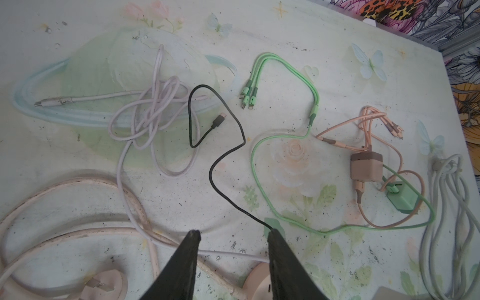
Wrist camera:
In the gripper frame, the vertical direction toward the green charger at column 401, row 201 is down.
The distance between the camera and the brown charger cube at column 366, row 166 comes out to 290 mm.
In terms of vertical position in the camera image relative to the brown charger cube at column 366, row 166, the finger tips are further down.
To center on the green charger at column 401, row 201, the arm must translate right.
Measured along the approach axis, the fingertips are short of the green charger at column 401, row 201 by 173 mm.
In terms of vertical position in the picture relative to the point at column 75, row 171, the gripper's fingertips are further down.
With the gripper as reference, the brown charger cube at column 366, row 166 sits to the right.
